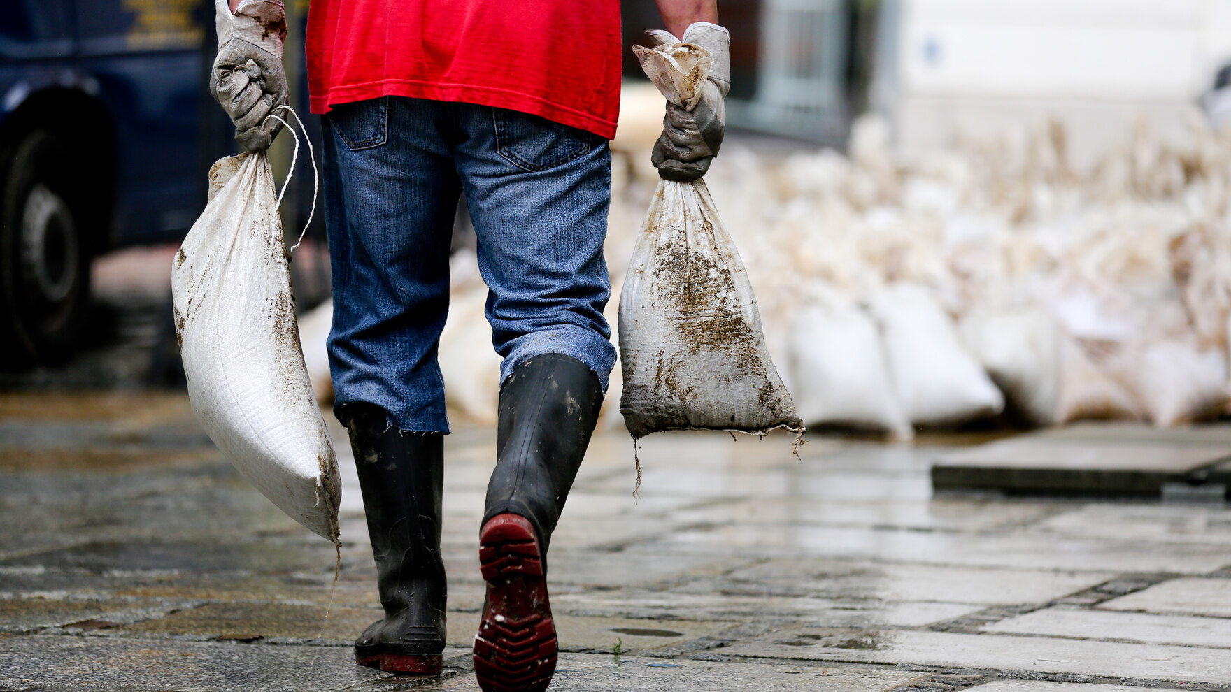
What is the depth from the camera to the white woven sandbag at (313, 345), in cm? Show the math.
Opposite edges: (324, 300), (325, 404)
Physical size across the line of sight ≈ 39.2 cm
Apparent size = √((325 − 324)² + (404 − 300)²) = 104 px
Focal length ≈ 3360 px
Distance from the camera = focal length × physical size / apparent size = 3360 × 39.2 / 104 = 1266.5 cm
